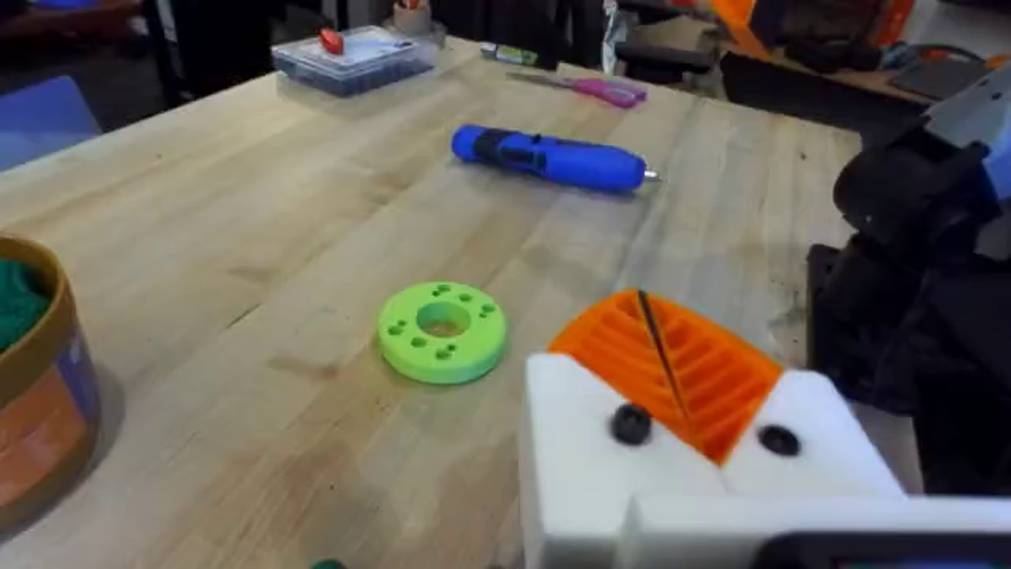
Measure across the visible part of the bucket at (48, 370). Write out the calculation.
True span ≈ 12.5 cm
Opposite edges: (49, 252), (49, 504)
Span in pixels = 504 - 252 = 252 px
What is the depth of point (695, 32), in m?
1.571
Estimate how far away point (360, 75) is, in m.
0.740
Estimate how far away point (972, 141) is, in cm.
34.6
